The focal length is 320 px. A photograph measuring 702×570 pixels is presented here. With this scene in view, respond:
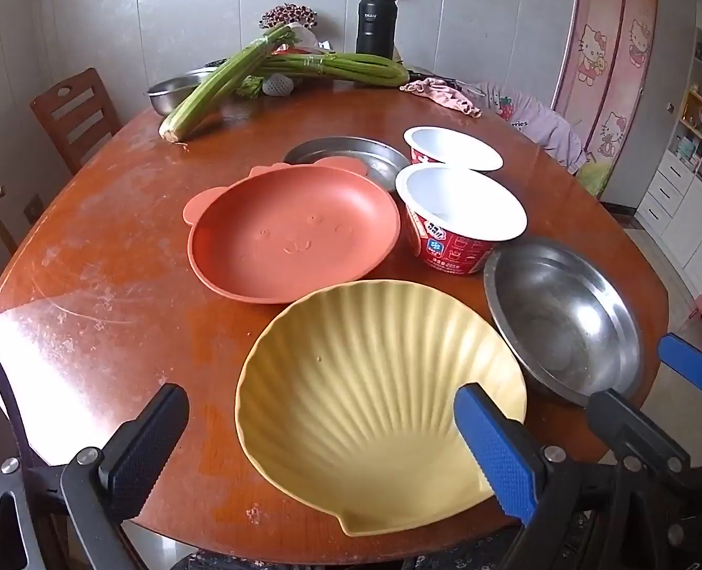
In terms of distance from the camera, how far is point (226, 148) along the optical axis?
0.39 metres

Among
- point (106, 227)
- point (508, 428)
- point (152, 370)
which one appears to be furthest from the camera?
point (106, 227)

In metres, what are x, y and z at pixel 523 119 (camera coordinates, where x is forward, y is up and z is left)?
(1.117, 0.711, -0.758)

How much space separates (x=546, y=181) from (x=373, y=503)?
484 millimetres

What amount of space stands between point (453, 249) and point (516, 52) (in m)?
1.54

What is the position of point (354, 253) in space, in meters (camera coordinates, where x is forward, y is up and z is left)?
(0.240, 0.023, -0.003)

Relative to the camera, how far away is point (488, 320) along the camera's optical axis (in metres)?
0.22

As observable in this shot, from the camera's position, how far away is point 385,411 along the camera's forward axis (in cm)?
16.6

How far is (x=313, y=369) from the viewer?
17.9 cm

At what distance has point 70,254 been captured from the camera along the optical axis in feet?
0.77

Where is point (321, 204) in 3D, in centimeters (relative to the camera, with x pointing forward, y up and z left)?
(26.9, 6.9, 2.5)

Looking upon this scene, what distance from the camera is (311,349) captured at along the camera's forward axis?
0.18m

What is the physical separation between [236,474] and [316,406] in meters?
0.06

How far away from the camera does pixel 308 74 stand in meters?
0.57

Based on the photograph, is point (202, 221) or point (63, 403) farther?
point (202, 221)

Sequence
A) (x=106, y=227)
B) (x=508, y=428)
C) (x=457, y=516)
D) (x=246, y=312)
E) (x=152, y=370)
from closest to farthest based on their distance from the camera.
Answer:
(x=508, y=428) < (x=457, y=516) < (x=152, y=370) < (x=246, y=312) < (x=106, y=227)

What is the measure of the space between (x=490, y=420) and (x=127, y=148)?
0.58 metres

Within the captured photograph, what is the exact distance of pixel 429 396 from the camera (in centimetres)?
17.3

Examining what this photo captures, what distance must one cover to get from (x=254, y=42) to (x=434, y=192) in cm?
50.7

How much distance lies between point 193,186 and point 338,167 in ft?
0.57

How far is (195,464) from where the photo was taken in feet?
0.45

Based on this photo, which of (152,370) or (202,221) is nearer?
(152,370)
